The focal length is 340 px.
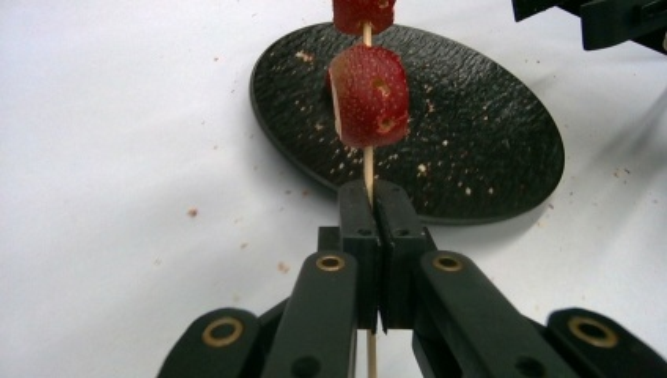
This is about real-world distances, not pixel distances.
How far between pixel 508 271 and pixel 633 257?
8.6cm

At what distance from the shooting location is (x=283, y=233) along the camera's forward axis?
17.3 centimetres

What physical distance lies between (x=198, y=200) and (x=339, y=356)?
0.487 feet

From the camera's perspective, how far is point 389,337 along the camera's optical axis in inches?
5.74

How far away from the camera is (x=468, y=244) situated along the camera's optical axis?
0.610 ft

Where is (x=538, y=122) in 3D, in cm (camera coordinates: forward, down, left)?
(23.9, -4.7, -14.4)

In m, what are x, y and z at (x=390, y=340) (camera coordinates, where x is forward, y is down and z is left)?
(0.145, 0.064, -0.024)

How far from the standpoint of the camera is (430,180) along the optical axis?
197mm

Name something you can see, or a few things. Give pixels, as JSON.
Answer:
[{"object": "thin wooden skewer", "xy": [370, 163]}]

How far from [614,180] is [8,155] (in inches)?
14.85

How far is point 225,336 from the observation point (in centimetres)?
5.8

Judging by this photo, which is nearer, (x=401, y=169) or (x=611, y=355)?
(x=611, y=355)

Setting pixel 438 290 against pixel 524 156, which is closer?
pixel 438 290

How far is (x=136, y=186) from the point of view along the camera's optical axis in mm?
177

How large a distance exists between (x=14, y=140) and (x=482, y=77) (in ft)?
1.026

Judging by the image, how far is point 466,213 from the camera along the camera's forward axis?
0.172 m

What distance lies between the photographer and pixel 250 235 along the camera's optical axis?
169 mm

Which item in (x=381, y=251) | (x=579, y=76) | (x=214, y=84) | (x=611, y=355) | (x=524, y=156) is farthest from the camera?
(x=579, y=76)
